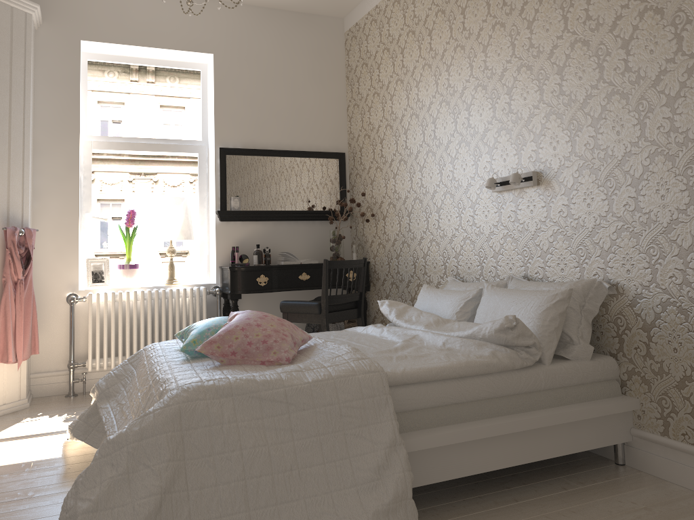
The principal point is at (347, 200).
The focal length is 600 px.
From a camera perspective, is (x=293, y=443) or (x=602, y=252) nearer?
(x=293, y=443)

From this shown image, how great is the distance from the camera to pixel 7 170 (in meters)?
3.68

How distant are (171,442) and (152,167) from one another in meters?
3.28

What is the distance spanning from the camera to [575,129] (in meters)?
2.72

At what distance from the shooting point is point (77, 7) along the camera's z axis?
4.31m

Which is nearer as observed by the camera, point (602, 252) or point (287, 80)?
point (602, 252)

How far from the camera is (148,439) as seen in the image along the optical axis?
1.68m

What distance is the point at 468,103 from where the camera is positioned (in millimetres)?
3473

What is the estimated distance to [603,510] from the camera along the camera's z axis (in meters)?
2.03

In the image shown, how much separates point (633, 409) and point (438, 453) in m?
0.88

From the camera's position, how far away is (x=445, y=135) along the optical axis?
3.69 metres

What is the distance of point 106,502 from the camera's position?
60.7 inches

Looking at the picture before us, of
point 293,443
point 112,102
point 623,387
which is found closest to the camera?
point 293,443

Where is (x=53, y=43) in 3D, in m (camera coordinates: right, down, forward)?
(-2.08, -1.10, 4.23)

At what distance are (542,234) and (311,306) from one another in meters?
1.58

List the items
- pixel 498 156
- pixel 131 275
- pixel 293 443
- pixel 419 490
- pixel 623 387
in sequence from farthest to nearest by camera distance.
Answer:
pixel 131 275
pixel 498 156
pixel 623 387
pixel 419 490
pixel 293 443

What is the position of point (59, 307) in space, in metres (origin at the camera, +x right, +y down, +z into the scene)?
(-1.96, 0.74, 4.09)

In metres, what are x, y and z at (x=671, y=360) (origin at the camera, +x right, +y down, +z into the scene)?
(1.23, 0.61, 2.26)

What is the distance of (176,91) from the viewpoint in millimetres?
4823

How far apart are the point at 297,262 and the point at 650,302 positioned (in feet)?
8.76

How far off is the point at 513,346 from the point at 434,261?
4.77 ft

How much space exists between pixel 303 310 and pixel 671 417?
220 centimetres

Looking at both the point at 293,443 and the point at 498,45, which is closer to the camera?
the point at 293,443
